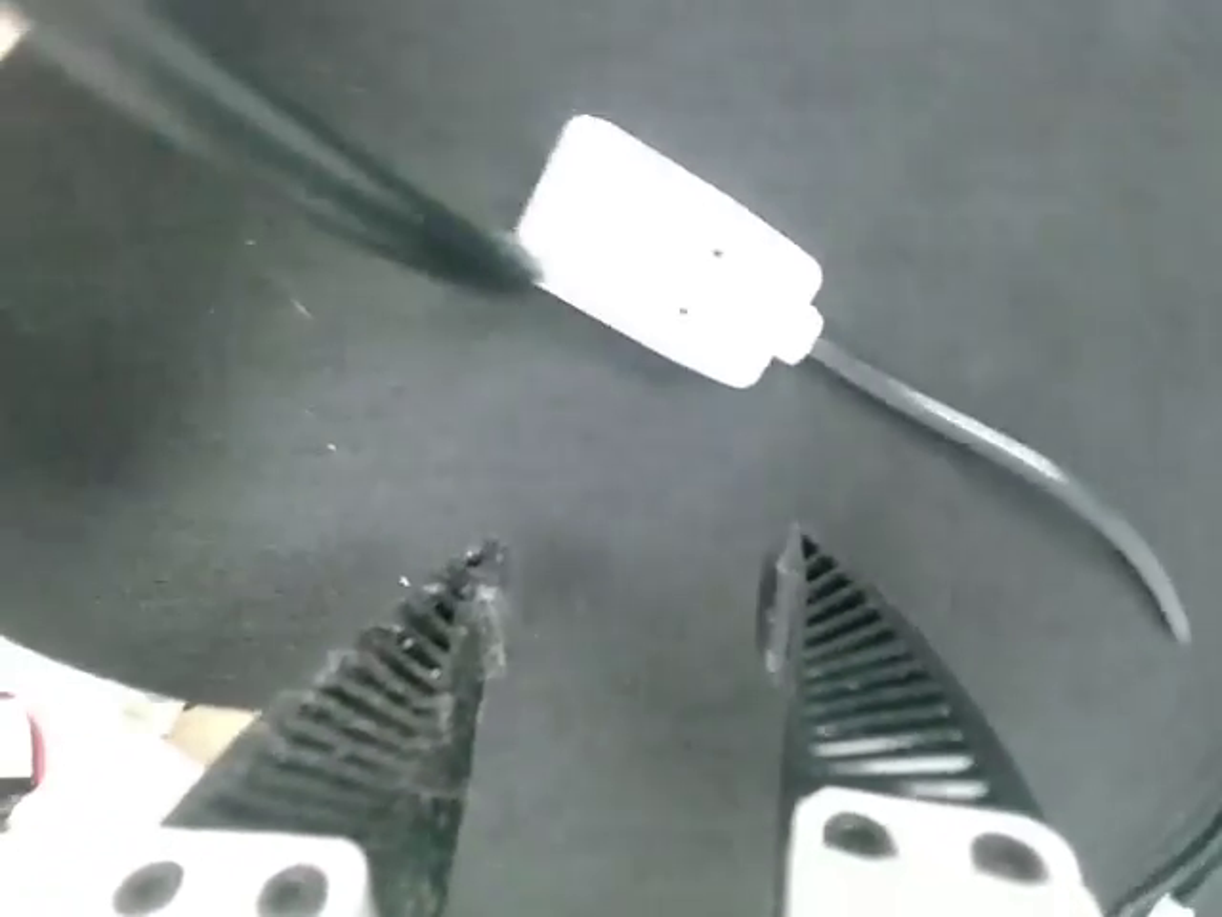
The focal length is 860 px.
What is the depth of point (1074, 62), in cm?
16.2
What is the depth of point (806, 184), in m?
0.167
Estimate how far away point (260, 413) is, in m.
0.179
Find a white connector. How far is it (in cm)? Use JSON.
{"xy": [634, 239], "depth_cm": 16.1}
